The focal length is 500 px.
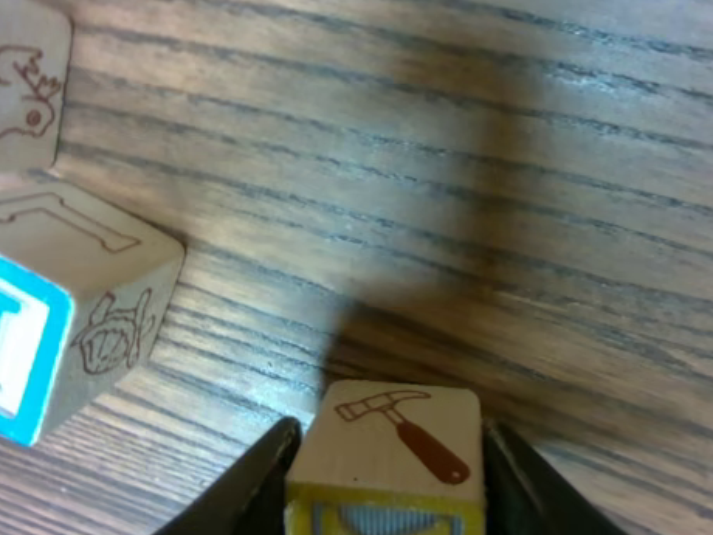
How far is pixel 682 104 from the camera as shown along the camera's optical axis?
2.99 inches

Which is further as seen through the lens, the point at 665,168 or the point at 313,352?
the point at 313,352

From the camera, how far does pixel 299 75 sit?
8.8 cm

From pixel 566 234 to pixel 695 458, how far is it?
0.051 meters

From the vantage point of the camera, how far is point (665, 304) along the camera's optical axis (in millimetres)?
85

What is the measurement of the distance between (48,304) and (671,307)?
0.330ft

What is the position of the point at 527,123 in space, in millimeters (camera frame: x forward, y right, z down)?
(82, 29, -24)

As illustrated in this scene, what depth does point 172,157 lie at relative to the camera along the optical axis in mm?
97

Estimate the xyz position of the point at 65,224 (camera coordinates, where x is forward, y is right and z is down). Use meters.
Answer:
(0.090, -0.050, -0.008)

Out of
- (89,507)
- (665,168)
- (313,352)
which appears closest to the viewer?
(665,168)

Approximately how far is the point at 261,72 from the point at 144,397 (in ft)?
0.246

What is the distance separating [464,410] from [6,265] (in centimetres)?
7.7

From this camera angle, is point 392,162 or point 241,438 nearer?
point 392,162

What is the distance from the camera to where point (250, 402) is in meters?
0.109

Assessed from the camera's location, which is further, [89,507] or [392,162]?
[89,507]

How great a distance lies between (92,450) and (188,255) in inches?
2.27

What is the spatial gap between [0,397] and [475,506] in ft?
0.244

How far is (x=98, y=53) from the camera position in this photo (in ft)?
0.311

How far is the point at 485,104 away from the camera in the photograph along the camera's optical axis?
0.082m

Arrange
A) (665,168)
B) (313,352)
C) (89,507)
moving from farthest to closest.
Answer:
(89,507) → (313,352) → (665,168)

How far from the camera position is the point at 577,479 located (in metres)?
0.098

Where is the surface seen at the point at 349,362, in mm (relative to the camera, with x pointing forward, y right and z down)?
(102, -1, 19)

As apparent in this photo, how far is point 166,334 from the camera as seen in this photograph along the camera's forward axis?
0.109 meters
